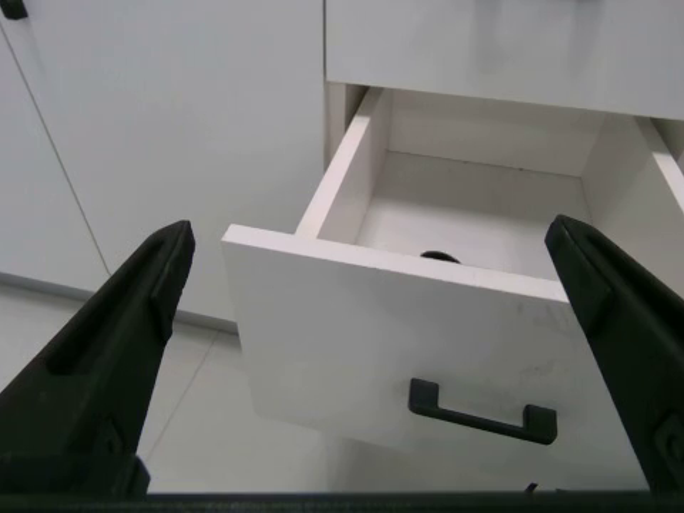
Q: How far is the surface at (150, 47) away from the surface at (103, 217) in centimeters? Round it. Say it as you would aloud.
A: Twenty-nine centimetres.
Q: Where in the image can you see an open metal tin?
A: Not in frame.
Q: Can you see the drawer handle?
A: Yes.
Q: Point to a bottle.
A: Not in frame.
